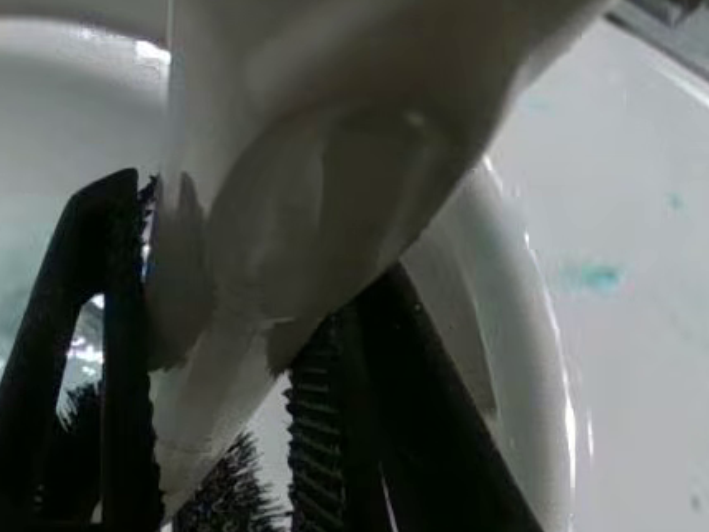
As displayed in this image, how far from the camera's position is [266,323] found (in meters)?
0.098

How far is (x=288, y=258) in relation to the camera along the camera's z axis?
90mm

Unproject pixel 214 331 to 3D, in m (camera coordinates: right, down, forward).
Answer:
(-0.014, 0.006, 0.101)

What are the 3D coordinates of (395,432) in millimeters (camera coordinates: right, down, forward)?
(3, 14, 95)

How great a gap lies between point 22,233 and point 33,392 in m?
0.332

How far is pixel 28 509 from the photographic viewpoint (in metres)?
0.080

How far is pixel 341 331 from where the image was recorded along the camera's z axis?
0.101 metres

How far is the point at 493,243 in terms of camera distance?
302 millimetres

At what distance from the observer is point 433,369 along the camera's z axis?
0.096m

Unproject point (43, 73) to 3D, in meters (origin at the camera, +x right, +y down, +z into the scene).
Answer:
(-0.104, -0.065, 0.345)

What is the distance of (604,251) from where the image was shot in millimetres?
303

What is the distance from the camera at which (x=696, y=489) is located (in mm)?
295

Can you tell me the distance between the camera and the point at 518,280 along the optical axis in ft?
0.982
